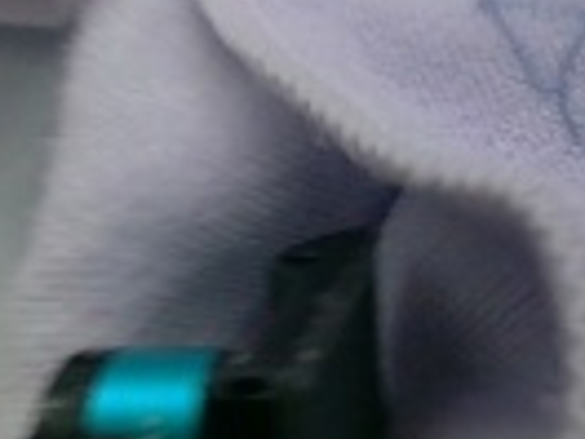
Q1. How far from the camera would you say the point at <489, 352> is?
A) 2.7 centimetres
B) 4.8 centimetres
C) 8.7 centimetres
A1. C

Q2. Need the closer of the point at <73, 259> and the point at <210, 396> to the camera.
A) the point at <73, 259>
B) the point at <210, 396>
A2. B

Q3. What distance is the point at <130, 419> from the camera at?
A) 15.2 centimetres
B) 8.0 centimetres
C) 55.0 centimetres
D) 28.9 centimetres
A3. B

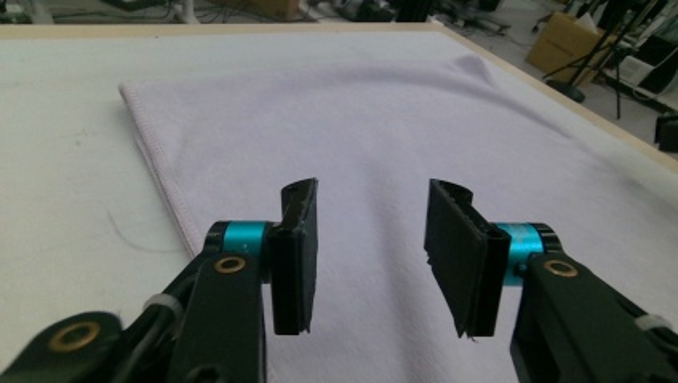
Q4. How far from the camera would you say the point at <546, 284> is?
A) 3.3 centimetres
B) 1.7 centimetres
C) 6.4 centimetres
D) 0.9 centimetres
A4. C

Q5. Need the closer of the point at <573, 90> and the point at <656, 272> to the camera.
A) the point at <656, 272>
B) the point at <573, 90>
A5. A

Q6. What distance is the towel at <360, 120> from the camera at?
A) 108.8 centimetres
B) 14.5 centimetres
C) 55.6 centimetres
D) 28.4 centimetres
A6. D

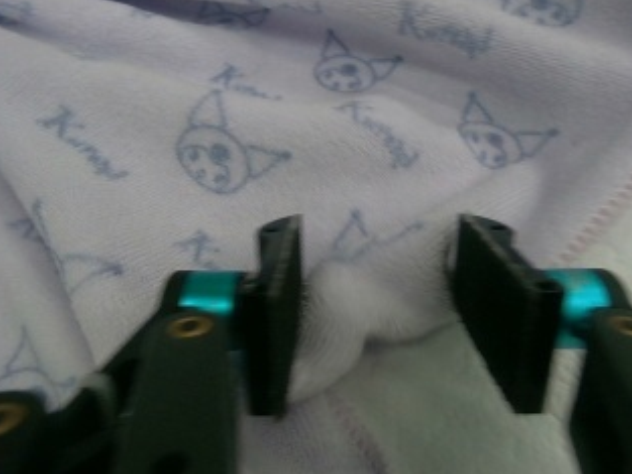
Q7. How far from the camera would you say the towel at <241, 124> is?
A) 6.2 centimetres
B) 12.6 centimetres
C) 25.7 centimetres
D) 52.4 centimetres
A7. B

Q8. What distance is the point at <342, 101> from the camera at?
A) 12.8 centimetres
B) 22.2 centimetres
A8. A

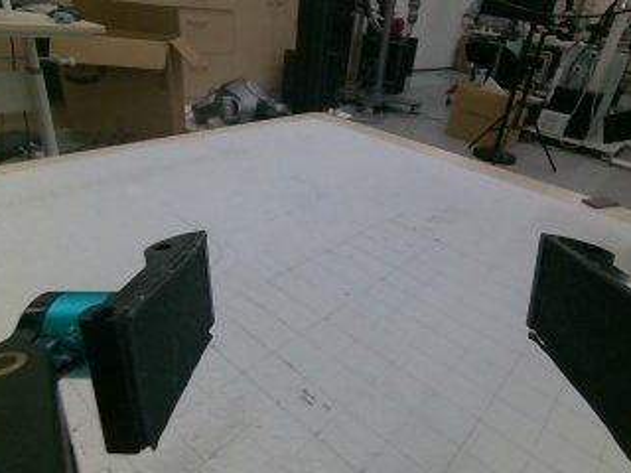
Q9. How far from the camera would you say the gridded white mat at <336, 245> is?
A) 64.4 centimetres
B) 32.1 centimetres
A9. B

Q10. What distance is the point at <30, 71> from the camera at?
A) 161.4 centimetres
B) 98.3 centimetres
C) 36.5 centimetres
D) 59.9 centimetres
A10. A

